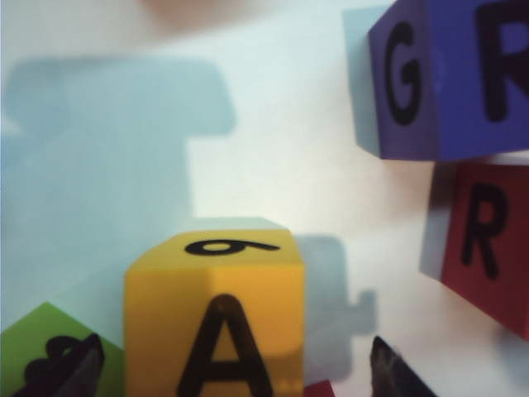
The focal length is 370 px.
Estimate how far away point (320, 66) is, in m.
0.146
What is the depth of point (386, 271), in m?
0.157
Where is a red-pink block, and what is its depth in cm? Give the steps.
Position in the image: (485, 269)
Endpoints: (485, 165), (485, 311)
Size in pixels = 311 - 165 = 146 px
True size ≈ 5.1 cm
Depth = focal length · true size / size in pixels = 370 · 5.1 / 146 = 12.9 cm
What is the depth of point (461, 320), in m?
0.160
